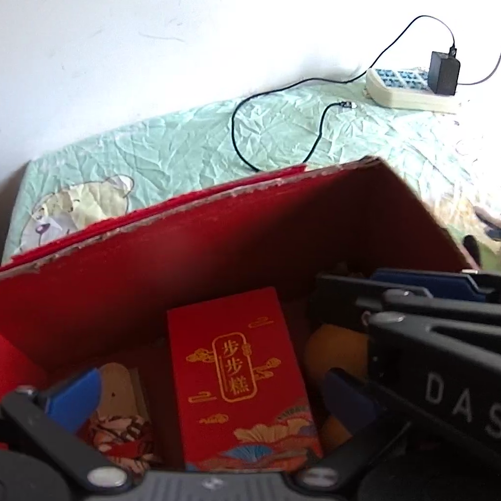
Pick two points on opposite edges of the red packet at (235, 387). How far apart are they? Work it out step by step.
True size ≈ 8.1 cm
Edge pixels: (176, 401), (300, 373)
Apparent size = √((300 - 176)² + (401 - 373)²) = 127 px
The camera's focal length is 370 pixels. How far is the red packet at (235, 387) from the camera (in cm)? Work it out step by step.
Distance from the camera = focal length × true size / apparent size = 370 × 8.1 / 127 = 23.6 cm
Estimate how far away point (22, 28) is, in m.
0.35
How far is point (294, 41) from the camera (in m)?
0.47
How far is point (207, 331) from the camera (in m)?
0.25
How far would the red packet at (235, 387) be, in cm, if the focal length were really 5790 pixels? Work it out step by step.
Distance from the camera = focal length × true size / apparent size = 5790 × 8.1 / 127 = 369.3 cm
